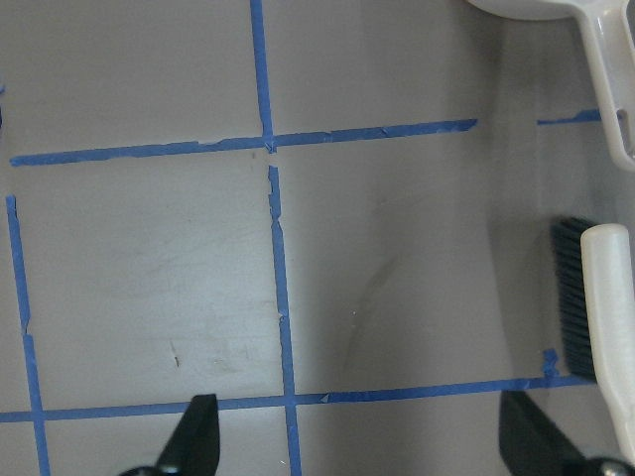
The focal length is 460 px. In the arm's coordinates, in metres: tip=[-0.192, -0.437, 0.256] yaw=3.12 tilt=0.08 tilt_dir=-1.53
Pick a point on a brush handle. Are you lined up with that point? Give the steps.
Brush handle: pixel (607, 272)
Going straight down, the gripper lands at: (337, 294)
Gap right in the image ≈ 0.212 m
Gap up in the image ≈ 0.022 m
Image right, in the arm's axes = (cos(yaw), sin(yaw)) = (cos(3.12), sin(3.12)) = (-1.000, 0.022)
Image up, in the arm's axes = (-sin(yaw), cos(yaw)) = (-0.022, -1.000)
Move = gap right * image right + gap up * image up = 0.212 * (-1.000, 0.022) + 0.022 * (-0.022, -1.000) = (-0.212, -0.017) m
Target = tip + move = (-0.192, -0.437) + (-0.212, -0.017) = (-0.404, -0.454) m
Length of the move = sqrt((-0.212)^2 + (-0.017)^2) = 0.213 m
Lined up (within 0.02 m)? 0.213 >= 0.02, so no
